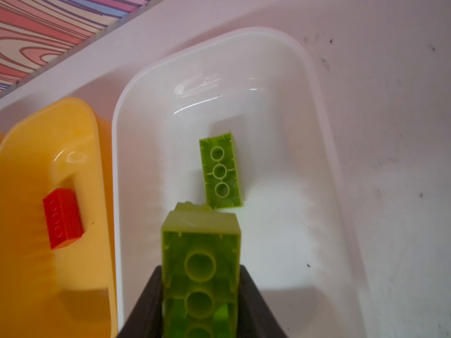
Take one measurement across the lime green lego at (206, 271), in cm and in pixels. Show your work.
Physical size ≈ 3.0 cm
Edges: (162, 271), (239, 271)
Size in the image = 239 - 162 = 77 px
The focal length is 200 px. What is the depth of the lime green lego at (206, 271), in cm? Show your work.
Distance from the camera = focal length * physical size / size in the image = 200 * 3.0 / 77 = 7.8 cm
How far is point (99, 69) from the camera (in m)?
0.292
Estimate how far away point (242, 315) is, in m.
0.074
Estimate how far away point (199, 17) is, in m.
0.242
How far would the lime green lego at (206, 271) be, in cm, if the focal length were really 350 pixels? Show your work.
Distance from the camera = focal length * physical size / size in the image = 350 * 3.0 / 77 = 13.6 cm
